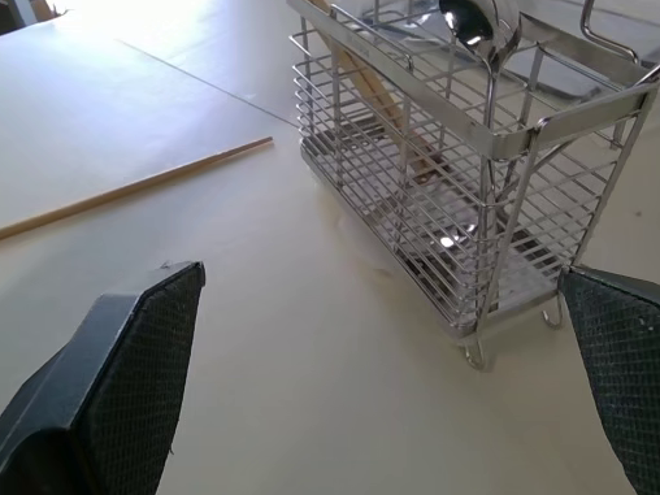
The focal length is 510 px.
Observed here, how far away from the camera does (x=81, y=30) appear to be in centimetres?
65.4

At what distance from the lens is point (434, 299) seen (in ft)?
0.927

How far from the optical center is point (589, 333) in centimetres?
9.5

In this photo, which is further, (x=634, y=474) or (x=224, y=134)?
(x=224, y=134)

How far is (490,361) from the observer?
0.271 m

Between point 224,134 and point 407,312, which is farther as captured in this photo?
point 224,134

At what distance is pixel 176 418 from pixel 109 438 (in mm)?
25

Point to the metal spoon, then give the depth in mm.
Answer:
(478, 8), 222 mm

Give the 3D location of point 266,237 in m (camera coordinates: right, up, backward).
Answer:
(-0.044, 0.007, -0.356)

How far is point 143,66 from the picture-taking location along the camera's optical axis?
0.568m

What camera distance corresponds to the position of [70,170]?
42.5 cm

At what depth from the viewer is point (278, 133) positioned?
0.455 meters

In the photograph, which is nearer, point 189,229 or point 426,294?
point 426,294

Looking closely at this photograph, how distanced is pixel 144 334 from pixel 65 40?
0.698m

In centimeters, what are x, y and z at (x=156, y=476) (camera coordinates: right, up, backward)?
(-2.6, -3.4, -7.5)

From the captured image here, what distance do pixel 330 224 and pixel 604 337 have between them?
0.279 metres

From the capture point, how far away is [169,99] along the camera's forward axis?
51.0cm
